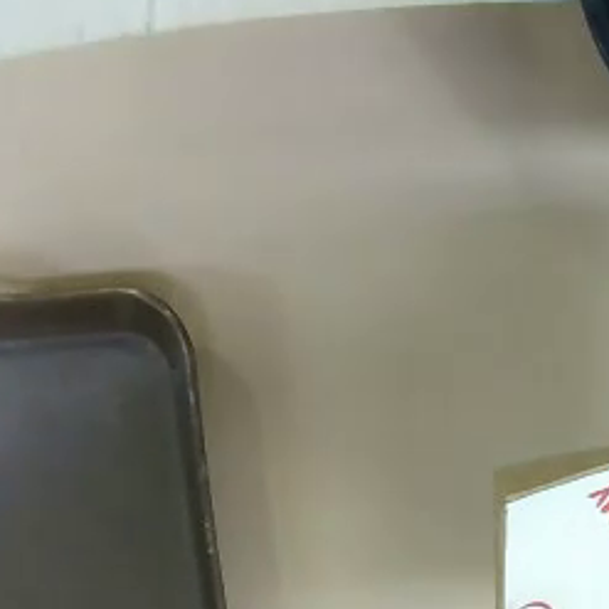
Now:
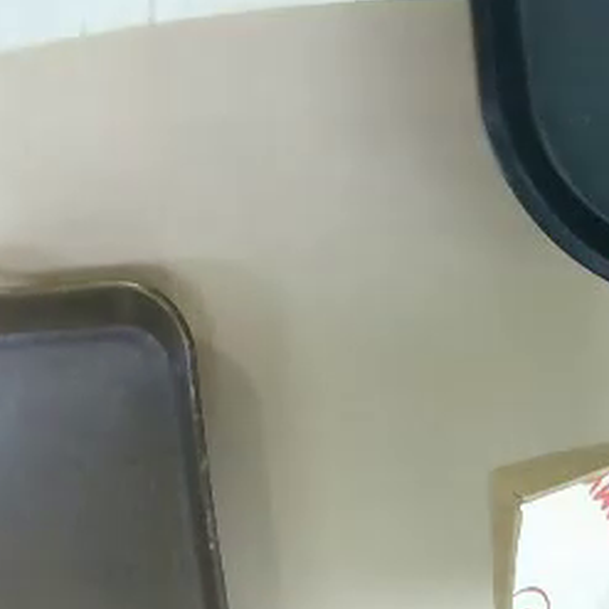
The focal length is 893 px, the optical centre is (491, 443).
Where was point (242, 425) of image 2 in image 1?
[242, 430]
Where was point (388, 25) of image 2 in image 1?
[386, 34]
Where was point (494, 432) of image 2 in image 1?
[491, 437]
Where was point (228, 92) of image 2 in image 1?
[227, 100]
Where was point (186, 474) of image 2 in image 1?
[185, 479]
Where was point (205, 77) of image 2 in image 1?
[205, 85]
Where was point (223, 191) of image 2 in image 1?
[222, 198]
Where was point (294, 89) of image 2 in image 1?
[293, 98]
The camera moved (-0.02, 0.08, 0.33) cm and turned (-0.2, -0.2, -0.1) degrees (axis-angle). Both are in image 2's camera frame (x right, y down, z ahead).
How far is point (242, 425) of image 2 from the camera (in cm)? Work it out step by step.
Match in image 1: (242, 430)
Lens distortion: too large to triangulate
Depth ≈ 36.4 cm
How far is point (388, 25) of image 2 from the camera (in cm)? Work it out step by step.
Match in image 1: (386, 34)
Lens distortion: too large to triangulate
Depth ≈ 32.6 cm
